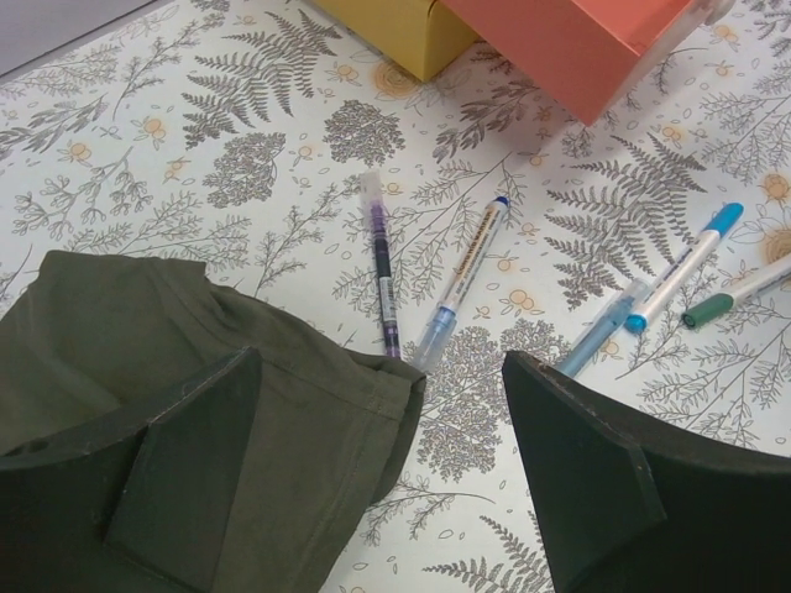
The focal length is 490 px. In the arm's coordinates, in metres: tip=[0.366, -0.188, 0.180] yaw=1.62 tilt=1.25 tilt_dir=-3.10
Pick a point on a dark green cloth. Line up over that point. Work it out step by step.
Dark green cloth: at (186, 334)
Going straight down, the gripper lands at: (383, 414)
Gap right in the image ~ -0.111 m
Gap up in the image ~ 0.044 m
Image right, in the arm's axes = (cos(yaw), sin(yaw)) = (cos(1.62), sin(1.62)) = (-0.049, 0.999)
Image up, in the arm's axes = (-sin(yaw), cos(yaw)) = (-0.999, -0.049)
Move = gap right * image right + gap up * image up = -0.111 * (-0.049, 0.999) + 0.044 * (-0.999, -0.049) = (-0.039, -0.113) m
Goal = tip + move = (0.366, -0.188) + (-0.039, -0.113) = (0.327, -0.301) m
Distance to move = sqrt((-0.039)**2 + (-0.113)**2) = 0.120 m
Lined up to begin with (within 0.02 m)? 0.120 >= 0.02, so no
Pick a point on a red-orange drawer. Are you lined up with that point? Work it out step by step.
Red-orange drawer: at (581, 43)
Going straight down, the gripper lands at: (383, 414)
Gap right in the image ~ 0.100 m
Gap up in the image ~ 0.172 m
Image right, in the arm's axes = (cos(yaw), sin(yaw)) = (cos(1.62), sin(1.62)) = (-0.049, 0.999)
Image up, in the arm's axes = (-sin(yaw), cos(yaw)) = (-0.999, -0.049)
Move = gap right * image right + gap up * image up = 0.100 * (-0.049, 0.999) + 0.172 * (-0.999, -0.049) = (-0.177, 0.091) m
Goal = tip + move = (0.366, -0.188) + (-0.177, 0.091) = (0.189, -0.097) m
Distance to move = sqrt((-0.177)**2 + 0.091**2) = 0.199 m
Lined up (within 0.02 m)? 0.199 >= 0.02, so no
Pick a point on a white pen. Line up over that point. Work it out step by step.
White pen: at (464, 278)
Going straight down, the gripper lands at: (383, 414)
Gap right in the image ~ 0.051 m
Gap up in the image ~ 0.090 m
Image right, in the arm's axes = (cos(yaw), sin(yaw)) = (cos(1.62), sin(1.62)) = (-0.049, 0.999)
Image up, in the arm's axes = (-sin(yaw), cos(yaw)) = (-0.999, -0.049)
Move = gap right * image right + gap up * image up = 0.051 * (-0.049, 0.999) + 0.090 * (-0.999, -0.049) = (-0.092, 0.047) m
Goal = tip + move = (0.366, -0.188) + (-0.092, 0.047) = (0.274, -0.141) m
Distance to move = sqrt((-0.092)**2 + 0.047**2) = 0.103 m
Lined up to begin with (within 0.02 m)? 0.103 >= 0.02, so no
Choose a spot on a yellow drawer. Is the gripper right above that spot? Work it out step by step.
Yellow drawer: at (402, 25)
Going straight down, the gripper lands at: (383, 414)
Gap right in the image ~ 0.012 m
Gap up in the image ~ 0.264 m
Image right, in the arm's axes = (cos(yaw), sin(yaw)) = (cos(1.62), sin(1.62)) = (-0.049, 0.999)
Image up, in the arm's axes = (-sin(yaw), cos(yaw)) = (-0.999, -0.049)
Move = gap right * image right + gap up * image up = 0.012 * (-0.049, 0.999) + 0.264 * (-0.999, -0.049) = (-0.264, -0.001) m
Goal = tip + move = (0.366, -0.188) + (-0.264, -0.001) = (0.102, -0.189) m
Distance to move = sqrt((-0.264)**2 + (-0.001)**2) = 0.264 m
Lined up (within 0.02 m)? 0.264 >= 0.02, so no
